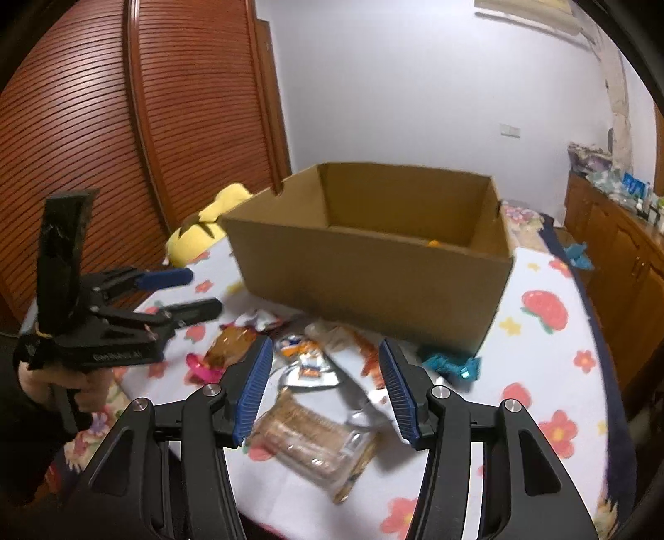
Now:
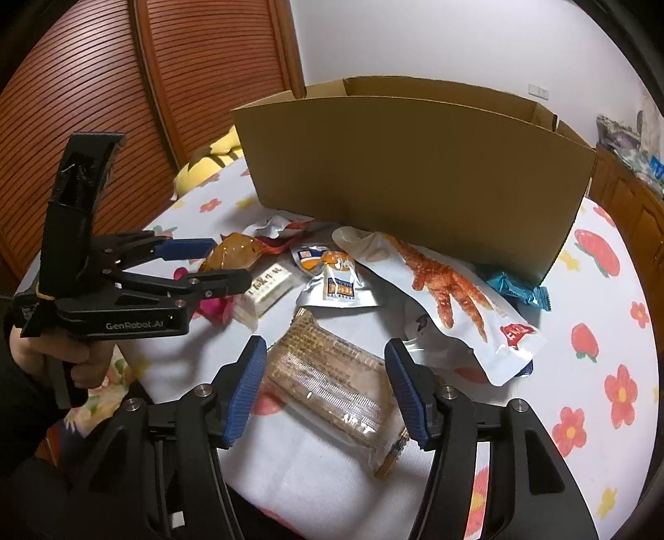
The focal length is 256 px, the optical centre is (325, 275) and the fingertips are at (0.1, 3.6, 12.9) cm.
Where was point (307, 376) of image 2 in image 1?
[289, 435]
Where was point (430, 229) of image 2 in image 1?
[381, 321]
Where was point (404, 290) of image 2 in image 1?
[354, 377]
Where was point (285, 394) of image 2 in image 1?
[274, 447]
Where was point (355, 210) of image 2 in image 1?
[323, 303]
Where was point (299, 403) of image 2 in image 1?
[283, 452]
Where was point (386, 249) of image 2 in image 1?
[346, 340]
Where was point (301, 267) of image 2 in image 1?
[282, 354]
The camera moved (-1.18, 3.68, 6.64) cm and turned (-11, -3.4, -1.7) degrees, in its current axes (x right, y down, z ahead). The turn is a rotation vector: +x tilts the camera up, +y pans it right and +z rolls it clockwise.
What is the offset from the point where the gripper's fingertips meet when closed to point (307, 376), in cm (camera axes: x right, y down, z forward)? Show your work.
In image 1: (289, 435)
Lens distortion: too large to triangulate
Depth by eye ≈ 12.6 cm
Right of the camera ≈ -0.9 cm
Down from the camera ≈ 5.2 cm
From the fingertips = (right, down, depth) - fingertips = (-0.9, 5.2, 12.6) - (0.1, 3.6, 12.9) = (-1.0, 1.6, -0.3) cm
Would the fingertips close on that exact spot? maybe
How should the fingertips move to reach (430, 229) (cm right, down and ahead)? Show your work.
In image 1: (381, 321)
Lens distortion: too large to triangulate
Depth by eye ≈ 18.7 cm
Right of the camera ≈ 8.3 cm
Down from the camera ≈ -3.6 cm
From the fingertips = (right, down, depth) - fingertips = (8.3, -3.6, 18.7) - (0.1, 3.6, 12.9) = (8.2, -7.2, 5.8) cm
Would the fingertips close on that exact spot? no
